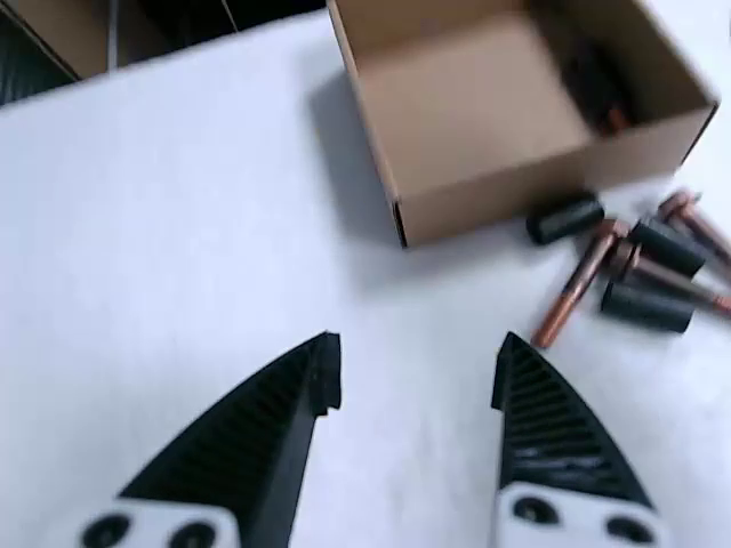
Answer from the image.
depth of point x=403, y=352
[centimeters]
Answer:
Approximately 24.7 centimeters.
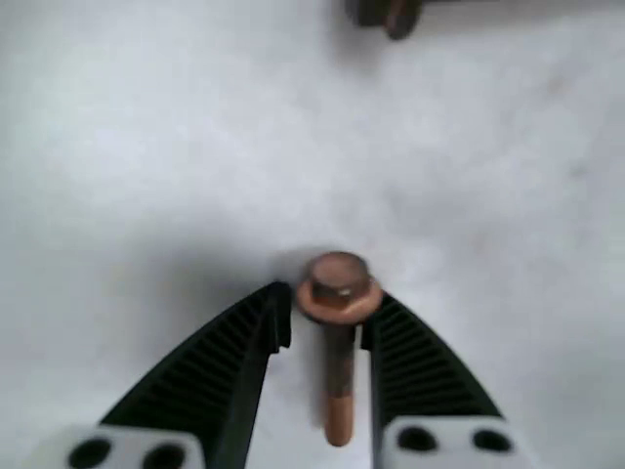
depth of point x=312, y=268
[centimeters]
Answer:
Approximately 11.5 centimeters.
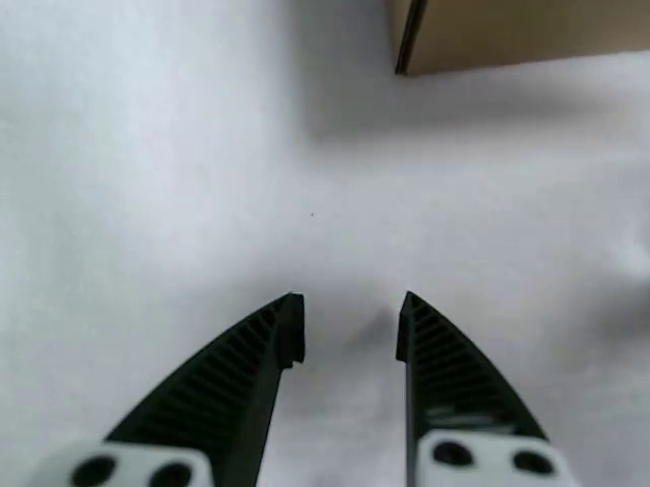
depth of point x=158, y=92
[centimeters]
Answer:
Approximately 14.1 centimeters.
